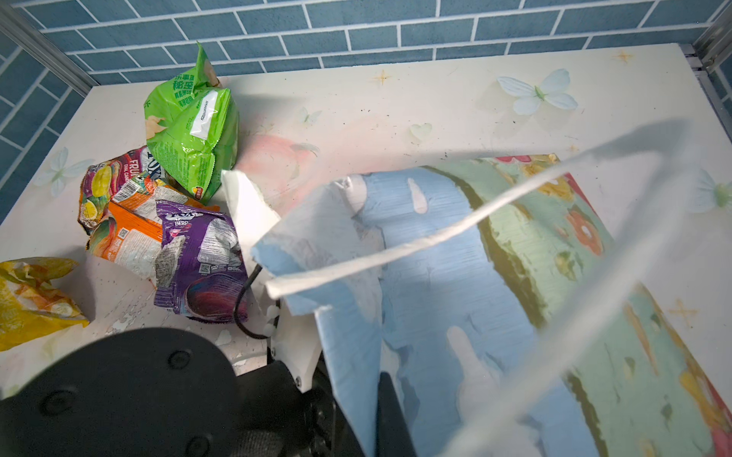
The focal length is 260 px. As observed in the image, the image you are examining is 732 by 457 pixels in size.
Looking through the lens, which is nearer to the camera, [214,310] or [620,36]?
[214,310]

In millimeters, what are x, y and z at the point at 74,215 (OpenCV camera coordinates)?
(-501, -34, 435)

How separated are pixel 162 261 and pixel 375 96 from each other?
39.2cm

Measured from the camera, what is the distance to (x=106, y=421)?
61 millimetres

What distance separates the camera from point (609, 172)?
337mm

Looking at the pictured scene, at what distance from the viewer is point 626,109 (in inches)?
14.58

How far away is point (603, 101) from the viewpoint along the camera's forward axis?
14.97 inches

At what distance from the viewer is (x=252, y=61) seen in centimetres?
51.4

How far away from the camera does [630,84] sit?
0.386 m

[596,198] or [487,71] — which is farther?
[487,71]

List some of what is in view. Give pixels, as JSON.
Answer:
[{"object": "pale yellow-green paper gift bag", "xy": [456, 276]}, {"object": "white cord handle", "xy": [436, 237]}]

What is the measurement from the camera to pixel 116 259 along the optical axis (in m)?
0.337

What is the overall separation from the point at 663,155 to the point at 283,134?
1.795 feet

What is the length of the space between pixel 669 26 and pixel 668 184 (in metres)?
0.281

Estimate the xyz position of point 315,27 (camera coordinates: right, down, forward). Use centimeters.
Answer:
(-9.5, -34.1, 45.0)

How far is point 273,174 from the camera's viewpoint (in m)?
0.410

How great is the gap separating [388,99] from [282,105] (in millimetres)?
194

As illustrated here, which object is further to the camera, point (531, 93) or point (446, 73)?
point (446, 73)
